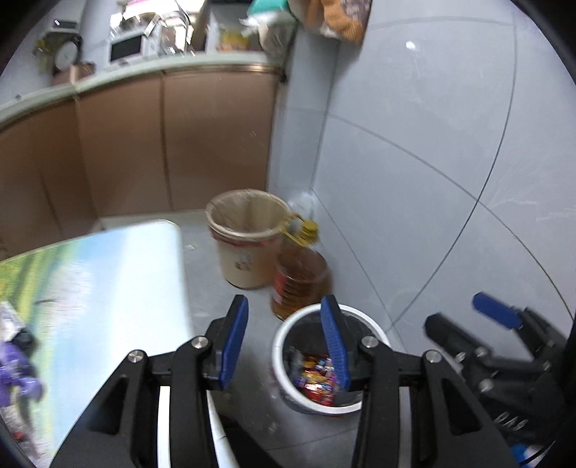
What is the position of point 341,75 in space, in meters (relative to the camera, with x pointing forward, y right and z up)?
(0.521, 0.173, 0.511)

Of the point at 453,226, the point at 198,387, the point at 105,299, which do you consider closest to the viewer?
the point at 198,387

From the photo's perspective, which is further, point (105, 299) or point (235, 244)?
point (235, 244)

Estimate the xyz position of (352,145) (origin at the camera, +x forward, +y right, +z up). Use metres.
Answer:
(0.533, 0.180, 0.258)

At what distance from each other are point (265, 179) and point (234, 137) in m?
0.244

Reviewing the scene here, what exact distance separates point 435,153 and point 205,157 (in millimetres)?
830

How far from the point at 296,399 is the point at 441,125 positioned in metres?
0.512

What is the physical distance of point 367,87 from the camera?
1.370 ft

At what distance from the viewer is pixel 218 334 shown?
0.083 m

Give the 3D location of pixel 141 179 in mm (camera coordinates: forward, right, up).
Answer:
(814, -645, 283)

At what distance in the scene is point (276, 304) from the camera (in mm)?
694

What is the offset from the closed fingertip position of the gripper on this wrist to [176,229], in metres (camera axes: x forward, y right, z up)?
(0.173, -0.162, 0.055)

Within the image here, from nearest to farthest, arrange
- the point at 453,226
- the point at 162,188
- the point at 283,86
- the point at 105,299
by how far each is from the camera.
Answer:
the point at 105,299 → the point at 453,226 → the point at 283,86 → the point at 162,188

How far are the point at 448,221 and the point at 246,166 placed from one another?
817 mm

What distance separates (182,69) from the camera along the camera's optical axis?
571 millimetres

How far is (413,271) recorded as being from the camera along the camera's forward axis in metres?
0.355

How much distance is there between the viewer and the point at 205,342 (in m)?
0.075

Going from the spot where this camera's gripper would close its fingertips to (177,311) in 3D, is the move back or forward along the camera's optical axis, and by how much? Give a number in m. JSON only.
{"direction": "forward", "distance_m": 0.075}

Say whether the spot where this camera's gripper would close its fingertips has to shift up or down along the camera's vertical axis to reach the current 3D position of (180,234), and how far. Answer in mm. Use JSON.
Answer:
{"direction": "up", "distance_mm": 46}

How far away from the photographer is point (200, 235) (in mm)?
992

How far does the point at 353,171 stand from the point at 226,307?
0.592 m

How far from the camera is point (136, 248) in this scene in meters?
0.262

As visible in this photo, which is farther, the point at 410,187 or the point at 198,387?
the point at 410,187

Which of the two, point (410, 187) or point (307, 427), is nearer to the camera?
point (410, 187)

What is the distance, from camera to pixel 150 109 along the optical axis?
636 millimetres

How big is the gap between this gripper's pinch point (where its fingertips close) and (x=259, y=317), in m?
0.633

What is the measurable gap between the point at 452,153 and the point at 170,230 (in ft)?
1.460
